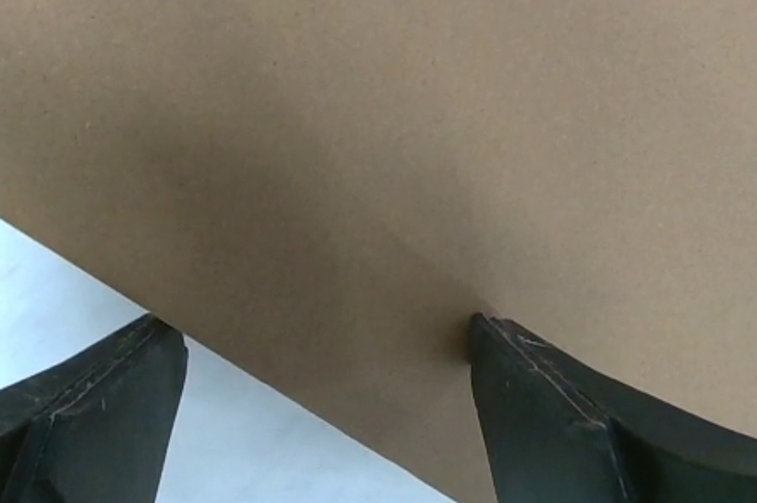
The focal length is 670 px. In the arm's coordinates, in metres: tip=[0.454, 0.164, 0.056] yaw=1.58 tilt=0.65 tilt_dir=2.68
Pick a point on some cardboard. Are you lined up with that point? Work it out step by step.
Cardboard: at (339, 85)
Where the gripper would land, going straight down: (313, 304)
Offset right in the image ≈ 0.004 m
Offset up in the image ≈ 0.049 m
Image right, in the arm's axes = (cos(yaw), sin(yaw)) = (cos(1.58), sin(1.58)) = (-0.009, 1.000)
Image up, in the arm's axes = (-sin(yaw), cos(yaw)) = (-1.000, -0.009)
Move = offset right · image right + offset up · image up = 0.004 · (-0.009, 1.000) + 0.049 · (-1.000, -0.009) = (-0.049, 0.004) m
New position = tip + move = (0.454, 0.164) + (-0.049, 0.004) = (0.405, 0.168) m
Length of the move = √((-0.049)² + 0.004²) = 0.049 m
Lined up (within 0.02 m)? 0.049 ≥ 0.02, so no
